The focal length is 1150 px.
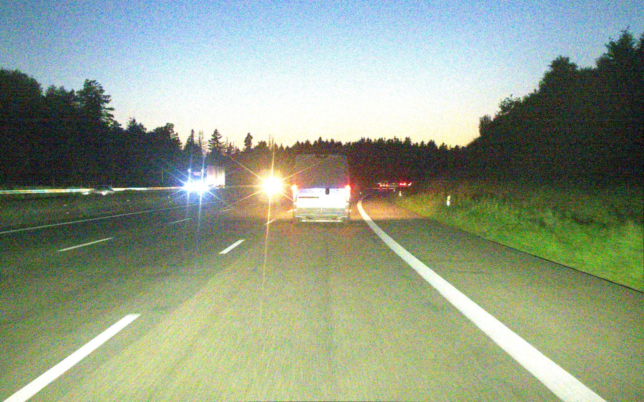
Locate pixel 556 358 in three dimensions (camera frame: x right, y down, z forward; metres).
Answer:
(2.12, 1.44, 10.27)

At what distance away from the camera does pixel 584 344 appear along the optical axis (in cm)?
1122

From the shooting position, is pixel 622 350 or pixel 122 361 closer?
pixel 122 361

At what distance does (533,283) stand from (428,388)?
9.71 m

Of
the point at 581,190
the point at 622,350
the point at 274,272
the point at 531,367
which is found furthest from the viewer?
the point at 581,190

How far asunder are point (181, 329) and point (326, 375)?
3.03 meters

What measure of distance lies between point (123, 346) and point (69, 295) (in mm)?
4879

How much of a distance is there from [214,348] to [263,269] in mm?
9335

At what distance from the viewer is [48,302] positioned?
14385 millimetres

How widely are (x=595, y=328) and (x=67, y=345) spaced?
18.4 feet

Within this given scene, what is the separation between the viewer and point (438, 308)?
14306 mm

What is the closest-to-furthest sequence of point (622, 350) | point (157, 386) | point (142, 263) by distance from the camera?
point (157, 386), point (622, 350), point (142, 263)

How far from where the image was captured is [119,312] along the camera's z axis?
13404 millimetres

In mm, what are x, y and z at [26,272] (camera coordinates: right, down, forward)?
(-4821, 1232, 18894)

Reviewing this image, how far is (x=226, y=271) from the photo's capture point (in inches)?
774

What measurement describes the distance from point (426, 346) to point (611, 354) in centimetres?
171

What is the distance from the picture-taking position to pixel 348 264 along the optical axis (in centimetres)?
2178

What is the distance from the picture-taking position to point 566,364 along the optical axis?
990cm

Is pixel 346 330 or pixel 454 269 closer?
pixel 346 330

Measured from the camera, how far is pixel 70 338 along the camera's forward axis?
1124 cm

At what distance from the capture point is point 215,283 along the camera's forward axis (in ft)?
56.5

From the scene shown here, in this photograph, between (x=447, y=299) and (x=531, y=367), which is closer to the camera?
(x=531, y=367)

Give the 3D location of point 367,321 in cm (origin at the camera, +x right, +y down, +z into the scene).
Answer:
(54, 140, 1300)
